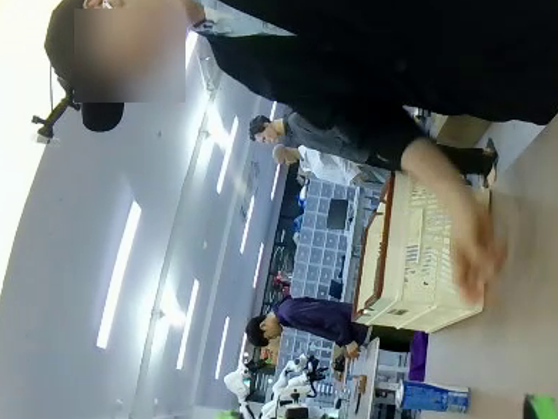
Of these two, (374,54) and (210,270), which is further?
(210,270)

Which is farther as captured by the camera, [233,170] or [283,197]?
[283,197]

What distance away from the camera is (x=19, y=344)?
2233 millimetres

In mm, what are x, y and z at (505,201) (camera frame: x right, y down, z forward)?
(407, -18, 864)

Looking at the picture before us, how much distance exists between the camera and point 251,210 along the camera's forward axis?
229.71 inches

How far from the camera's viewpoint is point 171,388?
4529 millimetres

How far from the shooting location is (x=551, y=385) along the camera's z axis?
562 mm

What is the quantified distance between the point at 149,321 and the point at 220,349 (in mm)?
1986

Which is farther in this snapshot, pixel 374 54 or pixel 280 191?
pixel 280 191

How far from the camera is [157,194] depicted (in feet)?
12.265

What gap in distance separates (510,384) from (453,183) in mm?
337

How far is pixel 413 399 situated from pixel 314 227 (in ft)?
15.534

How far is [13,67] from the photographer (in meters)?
2.415

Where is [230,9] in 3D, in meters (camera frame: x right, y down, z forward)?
(-0.073, -0.281, 0.686)

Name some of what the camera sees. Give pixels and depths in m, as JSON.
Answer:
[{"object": "can", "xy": [434, 398], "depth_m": 0.872}, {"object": "basket", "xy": [424, 260], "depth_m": 0.902}]

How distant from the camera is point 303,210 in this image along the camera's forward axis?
18.757 ft

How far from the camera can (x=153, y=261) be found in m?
3.839

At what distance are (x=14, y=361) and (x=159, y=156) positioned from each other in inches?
73.57
